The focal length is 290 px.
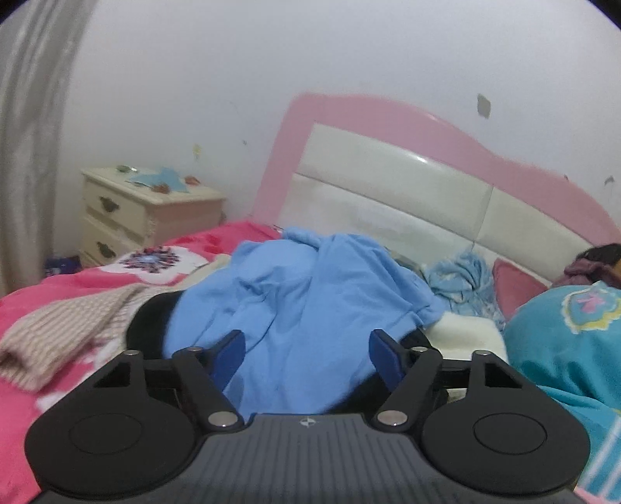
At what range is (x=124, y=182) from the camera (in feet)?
2.87

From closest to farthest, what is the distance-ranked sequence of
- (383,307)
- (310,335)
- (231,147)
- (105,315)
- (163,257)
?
(310,335), (383,307), (105,315), (163,257), (231,147)

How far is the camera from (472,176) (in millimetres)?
784

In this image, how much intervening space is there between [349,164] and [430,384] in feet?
2.94

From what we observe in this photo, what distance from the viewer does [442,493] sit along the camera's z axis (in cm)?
3.4

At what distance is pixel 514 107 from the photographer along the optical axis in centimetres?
71.9

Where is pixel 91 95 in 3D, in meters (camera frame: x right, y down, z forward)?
(-0.926, -0.720, 0.794)

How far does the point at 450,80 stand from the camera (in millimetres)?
772

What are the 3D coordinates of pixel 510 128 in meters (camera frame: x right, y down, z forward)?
(0.690, -0.478, 0.742)

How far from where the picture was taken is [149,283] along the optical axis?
469mm

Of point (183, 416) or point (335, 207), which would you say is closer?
point (183, 416)

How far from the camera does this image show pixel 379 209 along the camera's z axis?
870 millimetres

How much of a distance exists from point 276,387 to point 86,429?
0.14 metres

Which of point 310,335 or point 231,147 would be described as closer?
point 310,335

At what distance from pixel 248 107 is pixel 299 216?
0.53 meters

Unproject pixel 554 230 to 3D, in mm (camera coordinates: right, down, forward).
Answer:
(812, -118, 706)

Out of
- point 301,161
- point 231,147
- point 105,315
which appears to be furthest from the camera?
point 231,147

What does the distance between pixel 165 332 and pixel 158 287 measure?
31.7cm

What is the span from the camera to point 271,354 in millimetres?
189

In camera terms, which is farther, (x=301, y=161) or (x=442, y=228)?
(x=301, y=161)

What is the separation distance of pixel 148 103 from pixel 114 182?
50.7 cm

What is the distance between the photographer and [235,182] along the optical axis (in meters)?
1.12

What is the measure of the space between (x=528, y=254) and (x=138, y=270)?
1073mm
